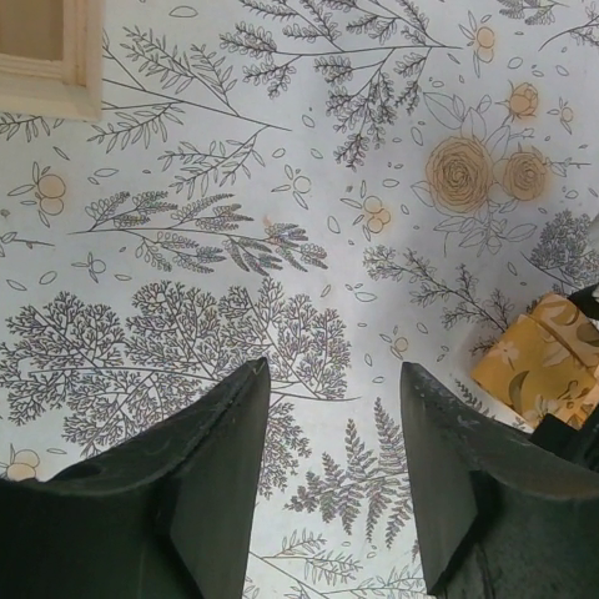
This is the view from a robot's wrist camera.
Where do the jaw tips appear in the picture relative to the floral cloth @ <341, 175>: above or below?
Below.
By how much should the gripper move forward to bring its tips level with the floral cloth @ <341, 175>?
Approximately 13.2 centimetres.
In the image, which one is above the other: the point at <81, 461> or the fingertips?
The fingertips.
